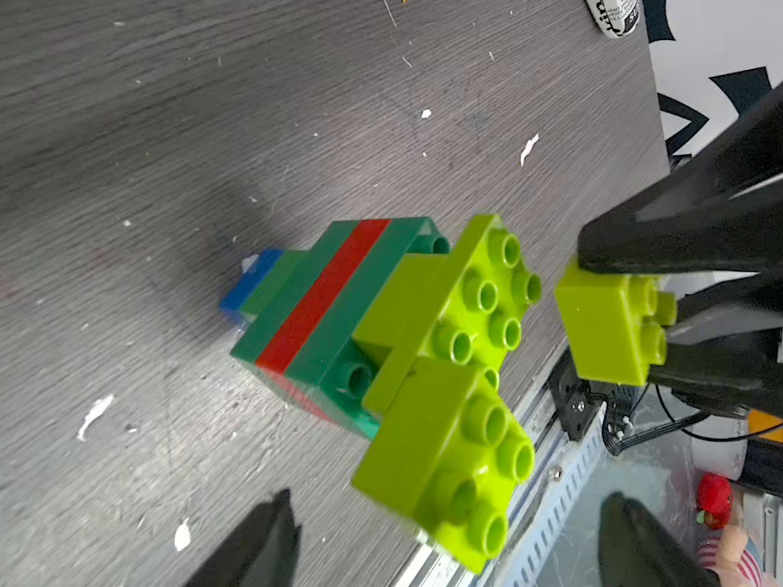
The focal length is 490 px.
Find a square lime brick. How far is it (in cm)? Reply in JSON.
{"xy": [609, 319], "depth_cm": 12.8}
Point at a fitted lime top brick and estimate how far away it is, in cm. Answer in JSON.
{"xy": [446, 469], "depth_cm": 9.8}
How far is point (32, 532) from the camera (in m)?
0.162
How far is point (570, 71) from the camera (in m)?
0.422
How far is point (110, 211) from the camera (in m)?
0.177
